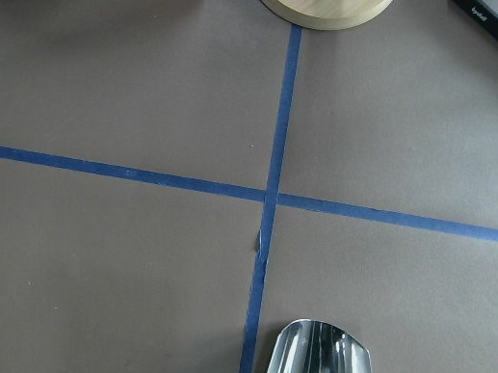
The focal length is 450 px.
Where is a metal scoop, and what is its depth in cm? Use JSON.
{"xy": [320, 366], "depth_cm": 34.1}
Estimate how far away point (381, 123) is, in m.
0.388
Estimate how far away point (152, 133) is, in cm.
38.4
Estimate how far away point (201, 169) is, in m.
0.380
